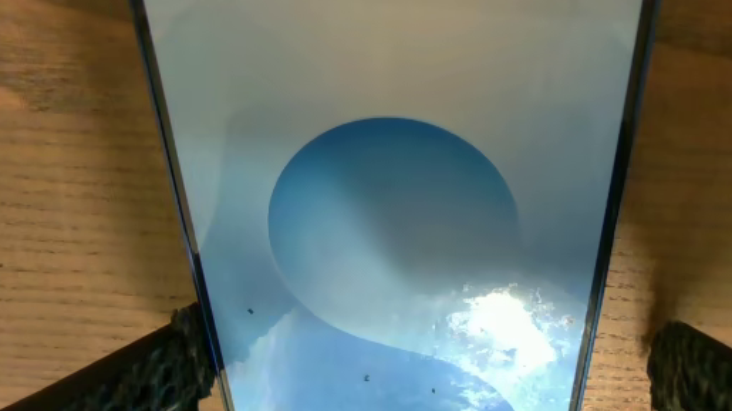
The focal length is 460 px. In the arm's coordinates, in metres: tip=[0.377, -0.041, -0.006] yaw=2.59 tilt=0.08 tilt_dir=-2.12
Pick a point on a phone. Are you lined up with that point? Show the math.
Phone: pixel (397, 71)
Spot straight below the gripper: (426, 348)
Gap right in the picture ≈ -0.005 m
Gap up in the picture ≈ 0.057 m
Picture right, in the arm's axes = (cos(yaw), sin(yaw)) = (cos(2.59), sin(2.59)) = (-0.852, 0.524)
Picture up, in the arm's axes = (-sin(yaw), cos(yaw)) = (-0.524, -0.852)
Move = gap right × picture right + gap up × picture up = -0.005 × (-0.852, 0.524) + 0.057 × (-0.524, -0.852) = (-0.026, -0.051) m
New position = tip + move = (0.377, -0.041) + (-0.026, -0.051) = (0.351, -0.092) m
Distance to move = √((-0.026)² + (-0.051)²) = 0.057 m
Lined up (within 0.02 m)? 0.057 ≥ 0.02, so no
